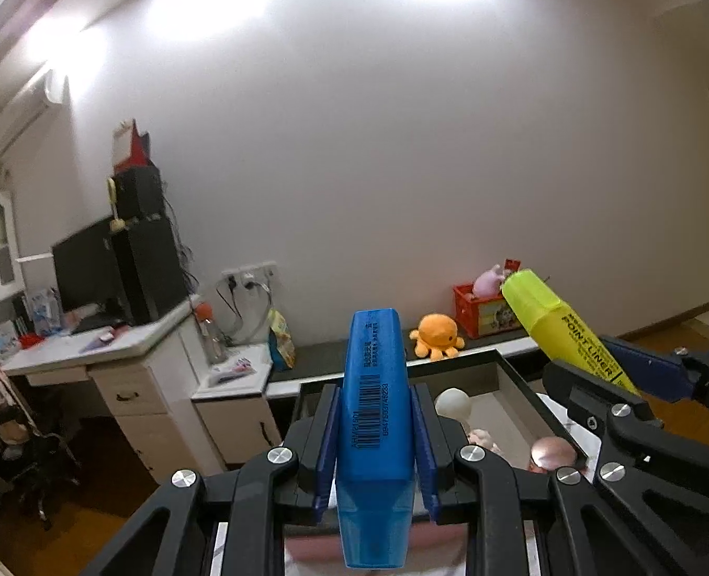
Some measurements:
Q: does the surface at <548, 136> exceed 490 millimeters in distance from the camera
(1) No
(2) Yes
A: (2)
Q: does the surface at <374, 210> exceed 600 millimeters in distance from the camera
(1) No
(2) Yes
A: (2)
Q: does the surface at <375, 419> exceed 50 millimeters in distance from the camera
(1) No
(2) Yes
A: (2)
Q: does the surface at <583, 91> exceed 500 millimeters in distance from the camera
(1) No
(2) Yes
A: (2)
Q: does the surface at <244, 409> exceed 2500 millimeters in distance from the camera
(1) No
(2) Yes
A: (1)
